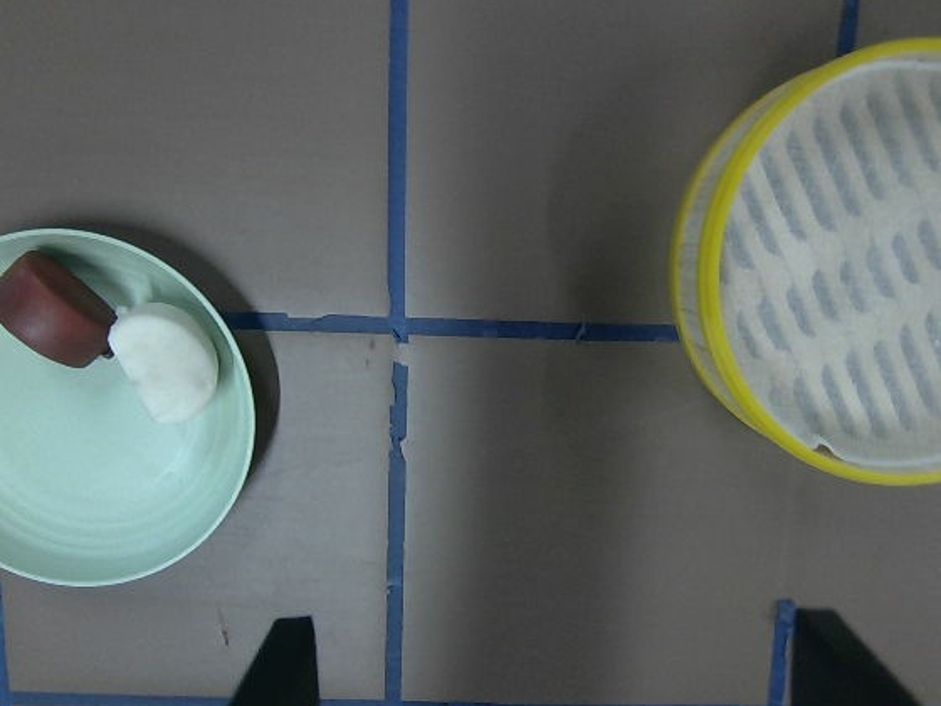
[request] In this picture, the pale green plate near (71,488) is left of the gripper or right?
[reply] left
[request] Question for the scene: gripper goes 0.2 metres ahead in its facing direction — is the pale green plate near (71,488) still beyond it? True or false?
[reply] True
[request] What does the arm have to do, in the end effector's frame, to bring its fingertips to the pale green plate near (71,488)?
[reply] Left 0.261 metres; down 0.054 metres; forward 0.293 metres
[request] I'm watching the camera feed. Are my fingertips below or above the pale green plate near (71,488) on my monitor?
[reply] Below
